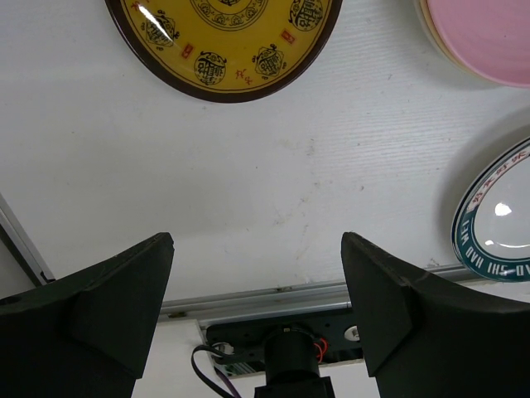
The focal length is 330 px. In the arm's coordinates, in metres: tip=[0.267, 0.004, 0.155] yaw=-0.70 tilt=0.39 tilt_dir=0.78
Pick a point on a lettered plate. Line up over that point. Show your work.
Lettered plate: at (492, 220)
Spot straight below the gripper: (254, 141)
Offset right in the image ~ 0.244 m
Offset up in the image ~ -0.091 m
Image right, in the arm's axes = (cos(yaw), sin(yaw)) = (cos(-0.70), sin(-0.70)) = (0.765, -0.644)
Image up, in the arm's axes = (-sin(yaw), cos(yaw)) = (0.644, 0.765)
Move = offset right * image right + offset up * image up = 0.244 * (0.765, -0.644) + (-0.091) * (0.644, 0.765) = (0.128, -0.227) m
Goal = tip + move = (0.267, 0.004) + (0.128, -0.227) = (0.395, -0.223) m
Distance to move = sqrt(0.128**2 + (-0.227)**2) = 0.261 m
Already lined up (within 0.02 m)? 0.261 >= 0.02, so no
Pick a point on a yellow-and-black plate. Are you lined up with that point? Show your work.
Yellow-and-black plate: at (219, 50)
Spot straight below the gripper: (254, 141)
Offset right in the image ~ -0.022 m
Offset up in the image ~ 0.071 m
Image right, in the arm's axes = (cos(yaw), sin(yaw)) = (cos(-0.70), sin(-0.70)) = (0.765, -0.644)
Image up, in the arm's axes = (-sin(yaw), cos(yaw)) = (0.644, 0.765)
Move = offset right * image right + offset up * image up = -0.022 * (0.765, -0.644) + 0.071 * (0.644, 0.765) = (0.029, 0.068) m
Goal = tip + move = (0.267, 0.004) + (0.029, 0.068) = (0.296, 0.072) m
Distance to move = sqrt(0.029**2 + 0.068**2) = 0.074 m
Lined up (within 0.02 m)? 0.074 >= 0.02, so no
